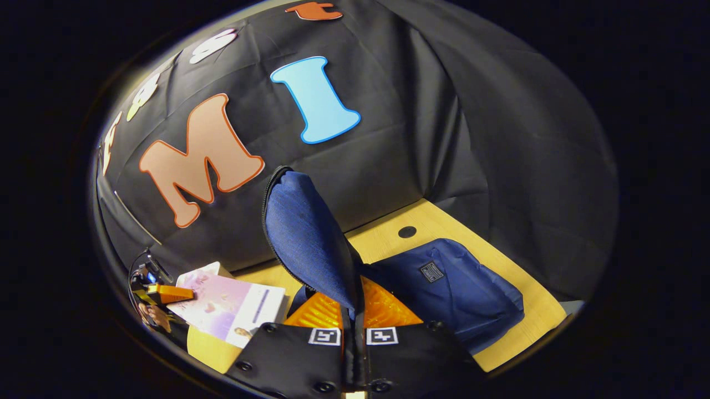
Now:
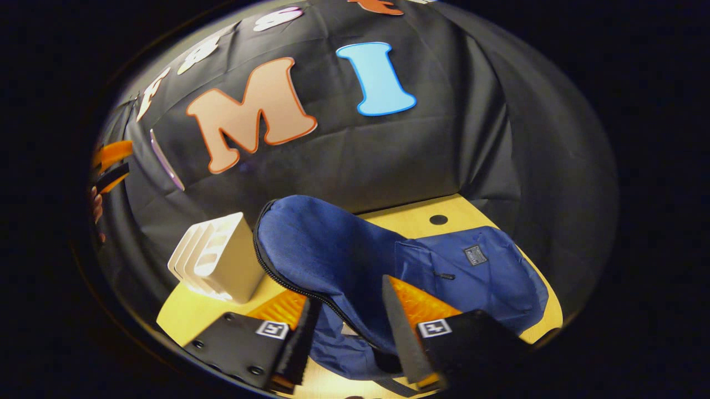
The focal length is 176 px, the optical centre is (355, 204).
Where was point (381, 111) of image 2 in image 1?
[326, 136]
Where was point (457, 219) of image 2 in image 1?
[425, 228]
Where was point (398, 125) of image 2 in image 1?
[347, 146]
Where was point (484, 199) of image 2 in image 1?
[451, 198]
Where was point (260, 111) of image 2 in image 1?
[206, 158]
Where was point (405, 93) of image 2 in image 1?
[347, 111]
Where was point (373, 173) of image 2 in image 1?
[332, 199]
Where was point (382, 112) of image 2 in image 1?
[327, 136]
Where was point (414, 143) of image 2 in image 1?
[367, 161]
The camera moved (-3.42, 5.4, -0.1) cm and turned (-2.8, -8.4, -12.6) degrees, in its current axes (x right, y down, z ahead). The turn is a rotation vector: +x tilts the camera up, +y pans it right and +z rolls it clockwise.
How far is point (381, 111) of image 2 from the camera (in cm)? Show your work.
Same point in image 1: (326, 136)
Lens distortion: too large to triangulate
Estimated depth ~ 36.8 cm
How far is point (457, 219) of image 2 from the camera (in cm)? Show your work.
Same point in image 1: (425, 228)
Lens distortion: too large to triangulate
Estimated depth ~ 44.9 cm
